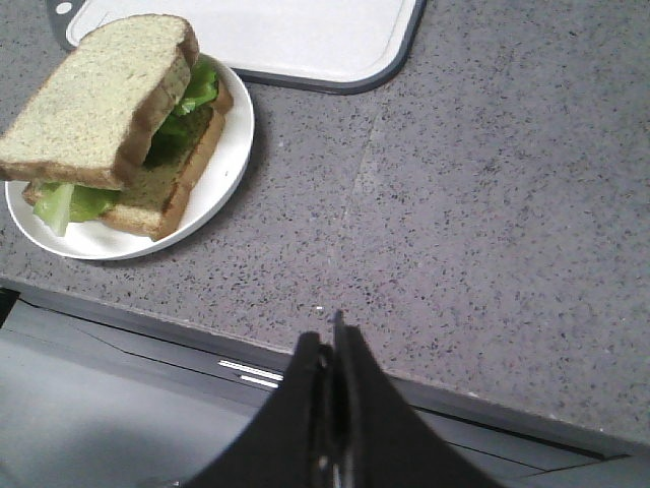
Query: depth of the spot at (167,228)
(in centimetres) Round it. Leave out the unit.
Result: 32
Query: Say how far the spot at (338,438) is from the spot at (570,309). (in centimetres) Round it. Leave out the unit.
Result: 22
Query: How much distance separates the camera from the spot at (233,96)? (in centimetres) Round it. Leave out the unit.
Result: 38
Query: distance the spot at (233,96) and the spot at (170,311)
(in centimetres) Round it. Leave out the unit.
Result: 17
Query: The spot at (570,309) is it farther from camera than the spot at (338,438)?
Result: yes
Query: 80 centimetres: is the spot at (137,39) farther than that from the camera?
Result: no
